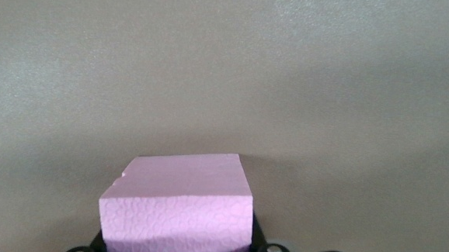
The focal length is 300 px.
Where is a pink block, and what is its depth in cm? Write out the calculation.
Pixel: (176, 212)
Edge pixels: (101, 225), (252, 225)
Size in pixels = 252 − 101 = 151 px
Actual size ≈ 5.7 cm
Distance = focal length × actual size / size in pixels = 300 × 5.7 / 151 = 11.3 cm
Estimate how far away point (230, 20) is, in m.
0.17
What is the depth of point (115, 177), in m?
0.18
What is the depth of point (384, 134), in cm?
16.8
